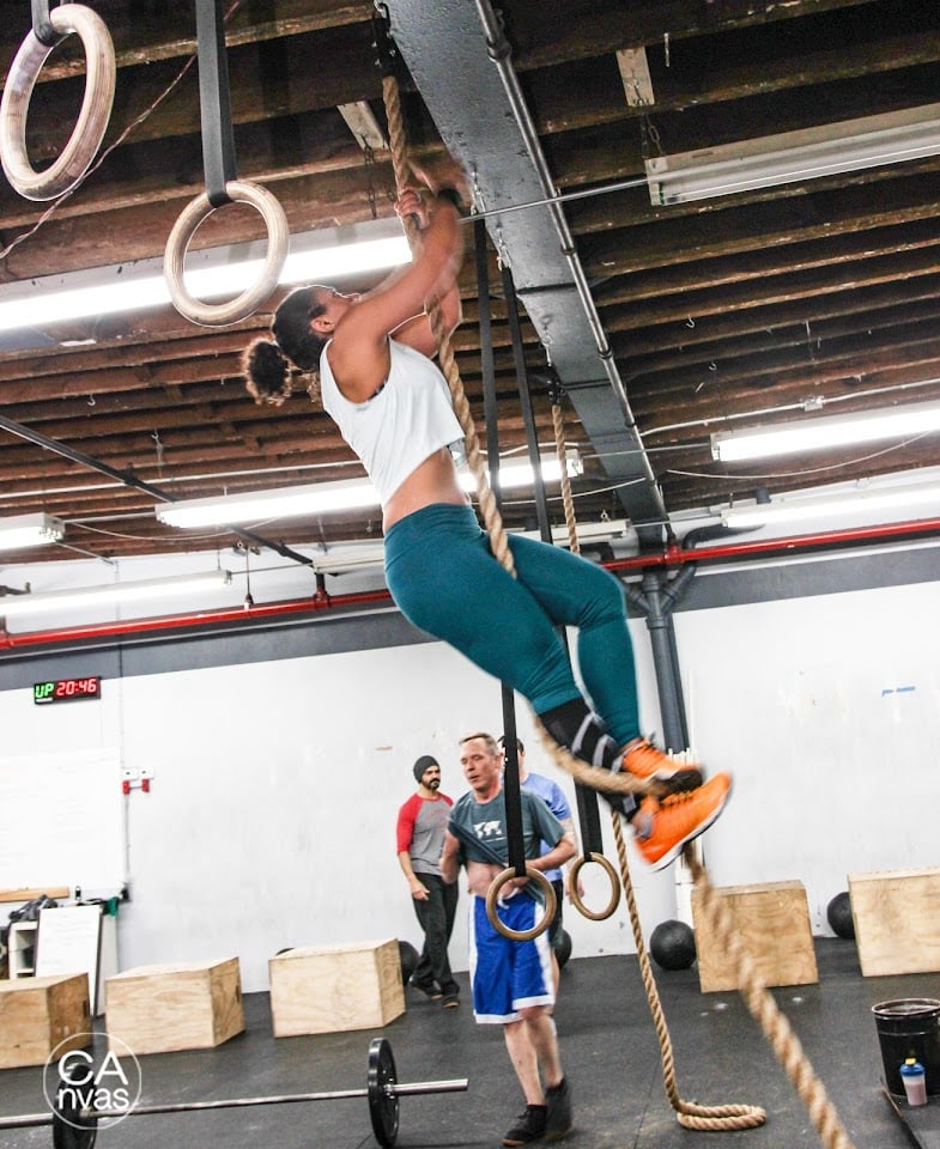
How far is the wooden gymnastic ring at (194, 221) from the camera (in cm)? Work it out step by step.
Edge pixels: (229, 181), (229, 326)
Physical span: about 26.9 cm
Span in pixels = 326 - 181 = 145 px
Focal length: about 1030 px
Distance = focal length * physical span / span in pixels = 1030 * 26.9 / 145 = 191.1 cm
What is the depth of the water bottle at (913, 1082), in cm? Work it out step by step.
Edge pixels: (910, 1057), (917, 1106)
Physical span: about 18.4 cm
Span in pixels = sqrt((917 - 910)^2 + (1106 - 1057)^2) = 49 px
Distance = focal length * physical span / span in pixels = 1030 * 18.4 / 49 = 386.8 cm
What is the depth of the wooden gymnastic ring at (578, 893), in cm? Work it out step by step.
Edge pixels: (594, 852), (594, 922)
Physical span: about 21.7 cm
Span in pixels = 922 - 852 = 70 px
Distance = focal length * physical span / span in pixels = 1030 * 21.7 / 70 = 319.3 cm
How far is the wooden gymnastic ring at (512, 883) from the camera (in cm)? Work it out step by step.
Edge pixels: (526, 861), (526, 940)
Physical span: about 19.6 cm
Span in pixels = 940 - 861 = 79 px
Distance = focal length * physical span / span in pixels = 1030 * 19.6 / 79 = 255.5 cm
